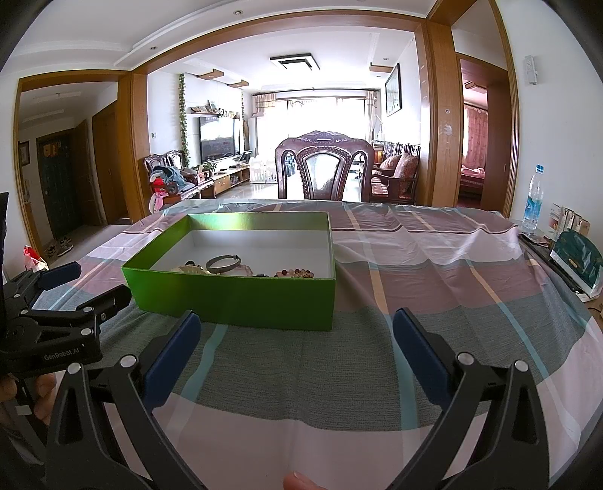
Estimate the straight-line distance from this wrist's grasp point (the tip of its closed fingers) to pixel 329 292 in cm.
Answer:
9.7

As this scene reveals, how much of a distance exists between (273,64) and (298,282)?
4.634 metres

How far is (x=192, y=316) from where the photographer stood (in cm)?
9.8

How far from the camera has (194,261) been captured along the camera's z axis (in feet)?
1.281

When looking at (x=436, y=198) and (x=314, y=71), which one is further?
(x=314, y=71)

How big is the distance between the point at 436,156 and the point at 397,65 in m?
2.317

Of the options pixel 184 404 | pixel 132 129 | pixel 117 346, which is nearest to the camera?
pixel 184 404

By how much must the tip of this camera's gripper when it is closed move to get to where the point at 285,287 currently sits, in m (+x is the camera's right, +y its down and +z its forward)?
(-0.013, 0.004, 0.093)

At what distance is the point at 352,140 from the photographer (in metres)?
0.911

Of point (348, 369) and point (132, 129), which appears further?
point (132, 129)

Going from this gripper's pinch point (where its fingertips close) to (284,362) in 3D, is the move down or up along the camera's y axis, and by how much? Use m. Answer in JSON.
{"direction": "down", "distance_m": 0.081}

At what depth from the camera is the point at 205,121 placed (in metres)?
3.767

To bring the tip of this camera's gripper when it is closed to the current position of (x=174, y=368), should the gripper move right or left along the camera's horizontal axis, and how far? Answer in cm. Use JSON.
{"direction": "left", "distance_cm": 5.1}

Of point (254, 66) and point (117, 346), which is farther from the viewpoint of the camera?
point (254, 66)

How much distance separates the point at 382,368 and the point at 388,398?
0.118 feet

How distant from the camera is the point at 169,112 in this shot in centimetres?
289.7

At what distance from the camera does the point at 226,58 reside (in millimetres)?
2791

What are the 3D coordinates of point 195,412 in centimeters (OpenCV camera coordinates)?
(-9.1, 14.9, 15.2)

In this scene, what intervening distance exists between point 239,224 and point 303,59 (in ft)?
13.640

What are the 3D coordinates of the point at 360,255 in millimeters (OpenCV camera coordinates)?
(112, 18, 402)

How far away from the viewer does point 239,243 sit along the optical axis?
0.429 metres

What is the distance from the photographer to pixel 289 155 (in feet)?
3.270

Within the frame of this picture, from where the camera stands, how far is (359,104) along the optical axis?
15.477 ft

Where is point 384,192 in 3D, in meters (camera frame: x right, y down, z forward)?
(0.961, -0.587, 2.406)

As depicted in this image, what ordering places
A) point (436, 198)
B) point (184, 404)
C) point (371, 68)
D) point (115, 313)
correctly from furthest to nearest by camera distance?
point (371, 68)
point (436, 198)
point (184, 404)
point (115, 313)

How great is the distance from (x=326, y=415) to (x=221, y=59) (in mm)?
4369

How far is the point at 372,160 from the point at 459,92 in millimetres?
1601
